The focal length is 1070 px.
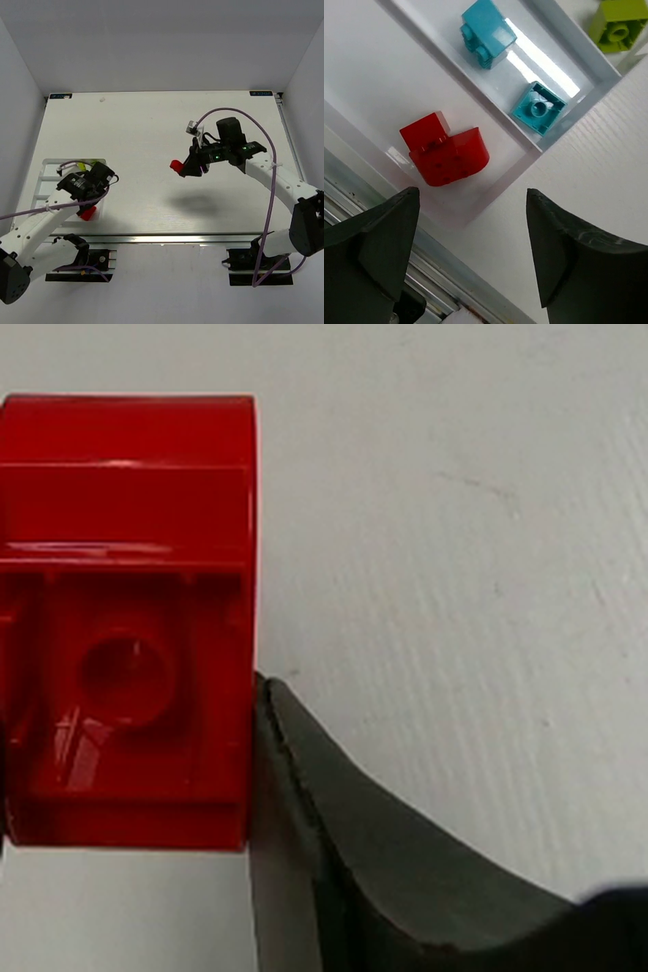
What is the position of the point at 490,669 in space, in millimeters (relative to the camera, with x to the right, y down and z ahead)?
(45, 6, 306)

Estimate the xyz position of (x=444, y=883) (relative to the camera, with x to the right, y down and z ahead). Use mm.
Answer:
(9, 18, 83)

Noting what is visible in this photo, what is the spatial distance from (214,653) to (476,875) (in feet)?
0.182

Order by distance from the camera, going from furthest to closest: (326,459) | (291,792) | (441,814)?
(326,459) → (441,814) → (291,792)

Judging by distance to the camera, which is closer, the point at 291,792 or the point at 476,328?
the point at 291,792

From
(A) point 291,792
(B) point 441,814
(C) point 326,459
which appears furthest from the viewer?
(C) point 326,459

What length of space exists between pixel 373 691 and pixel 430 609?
29 mm

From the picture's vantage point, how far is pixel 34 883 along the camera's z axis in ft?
1.102

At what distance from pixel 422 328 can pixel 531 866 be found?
0.158 m

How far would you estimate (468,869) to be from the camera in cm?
8.7

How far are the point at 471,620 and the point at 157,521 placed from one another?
193 mm

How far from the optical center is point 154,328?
0.351m

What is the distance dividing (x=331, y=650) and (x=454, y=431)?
7.3cm

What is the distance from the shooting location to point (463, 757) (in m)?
0.305

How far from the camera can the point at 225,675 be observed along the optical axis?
13.4cm

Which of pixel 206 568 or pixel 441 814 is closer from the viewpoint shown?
pixel 206 568

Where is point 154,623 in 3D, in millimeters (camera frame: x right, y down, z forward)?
(-21, -3, 131)

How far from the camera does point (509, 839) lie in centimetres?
29.9

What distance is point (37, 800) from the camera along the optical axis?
0.447 feet

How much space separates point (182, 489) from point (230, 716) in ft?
0.096

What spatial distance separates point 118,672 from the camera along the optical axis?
0.433ft

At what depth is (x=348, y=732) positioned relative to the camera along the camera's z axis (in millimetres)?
314
